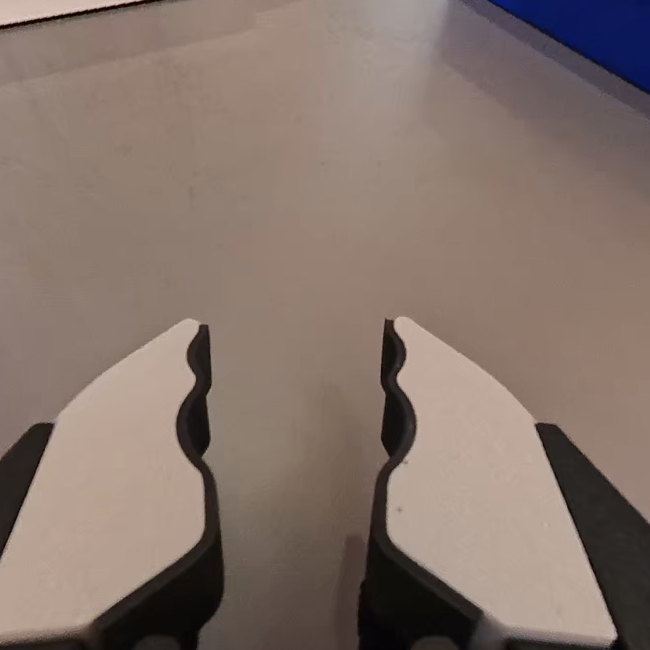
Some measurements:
Which object has the greater depth, the point at column 401, row 310 or the point at column 164, row 65? Tell me briefly. The point at column 164, row 65 is farther.
Checking: how far is the point at column 55, row 625 from my camera right now? (Unit: inches) Tell me briefly. Approximately 2 inches.
If I'm looking through this camera, how far away is the point at column 308, row 448? (Unit: inches) Tell me briefly. The depth is 8 inches.
which of the point at column 400, row 130 and the point at column 454, row 456 does the camera see from farther away
Tell me briefly. The point at column 400, row 130, it's more distant.
Distance of the point at column 340, row 476 from the lens? (Unit: inches) Tell me briefly. About 7 inches.
I'm wondering how far the point at column 454, row 456 is from the point at column 340, row 476. (Unit: inches) Tell me briefly. roughly 4 inches
